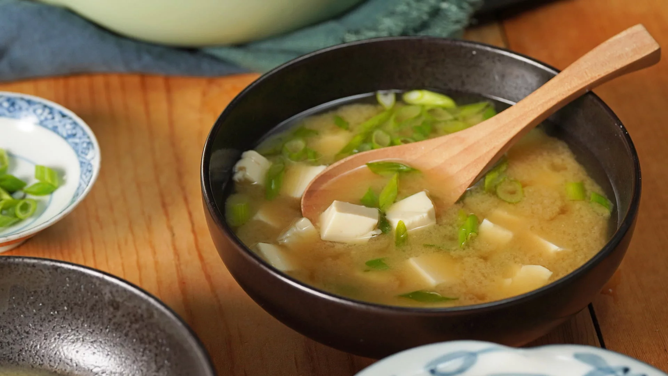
Question: What's the 3D distance the chopped green onion at (x=428, y=98) to the wooden spoon at (x=499, y=129)?
Answer: ~1.8 inches

Question: The wooden spoon at (x=499, y=129) is how far from the camera?
Answer: ~13.5 inches

Question: What distance separates the chopped green onion at (x=428, y=98) from the camera?
Answer: ~15.0 inches

Question: What's your best estimate of how long the tofu cube at (x=348, y=222) is?
Answer: ~0.7 inches

